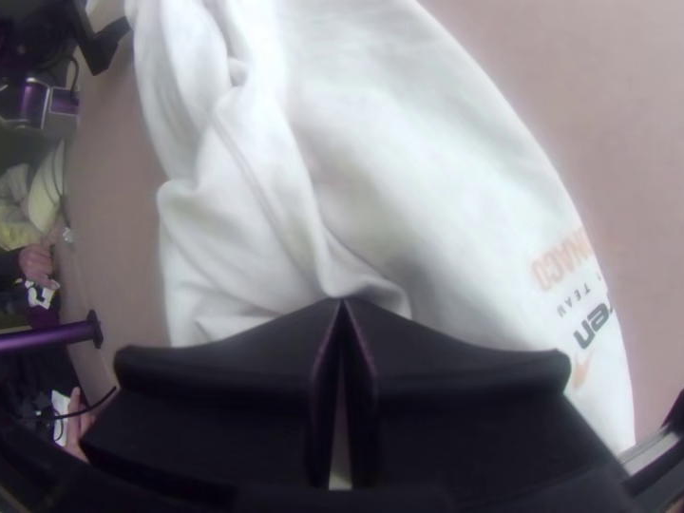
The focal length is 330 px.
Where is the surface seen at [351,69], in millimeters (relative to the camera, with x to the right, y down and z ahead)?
(4, -74, 115)

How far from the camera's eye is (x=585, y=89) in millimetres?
83

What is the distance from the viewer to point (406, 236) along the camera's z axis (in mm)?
103

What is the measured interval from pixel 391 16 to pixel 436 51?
0.027m

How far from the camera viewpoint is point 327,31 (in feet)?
0.388

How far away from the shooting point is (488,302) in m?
0.091

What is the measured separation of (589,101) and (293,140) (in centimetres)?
11.6

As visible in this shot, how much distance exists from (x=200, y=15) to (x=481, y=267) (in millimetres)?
184

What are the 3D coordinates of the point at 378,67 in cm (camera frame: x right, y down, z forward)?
(1.4, -7.3, 11.1)

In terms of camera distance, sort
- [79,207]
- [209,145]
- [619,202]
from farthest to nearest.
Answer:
[79,207] → [209,145] → [619,202]

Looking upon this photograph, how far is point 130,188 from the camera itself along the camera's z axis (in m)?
0.243

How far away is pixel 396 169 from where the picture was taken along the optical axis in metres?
0.105

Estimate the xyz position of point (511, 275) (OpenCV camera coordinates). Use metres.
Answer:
(0.052, 0.007, 0.091)

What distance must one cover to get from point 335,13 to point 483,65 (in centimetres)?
6.9

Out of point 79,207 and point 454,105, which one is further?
point 79,207

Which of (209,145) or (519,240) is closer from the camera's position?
(519,240)

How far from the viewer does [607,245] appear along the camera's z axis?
8.8cm

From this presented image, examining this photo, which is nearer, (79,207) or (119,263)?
(119,263)

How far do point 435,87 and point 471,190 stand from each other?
1.61 inches

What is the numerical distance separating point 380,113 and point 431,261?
0.056 meters

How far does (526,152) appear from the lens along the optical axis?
9.4 cm

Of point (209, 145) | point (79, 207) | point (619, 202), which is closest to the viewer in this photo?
point (619, 202)

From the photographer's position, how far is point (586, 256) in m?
0.088
